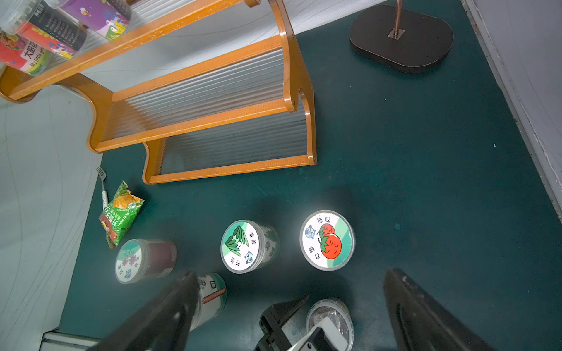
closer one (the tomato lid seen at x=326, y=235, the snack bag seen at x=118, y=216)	The tomato lid
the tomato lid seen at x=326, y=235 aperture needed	84mm
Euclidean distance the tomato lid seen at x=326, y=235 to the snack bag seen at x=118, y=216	590mm
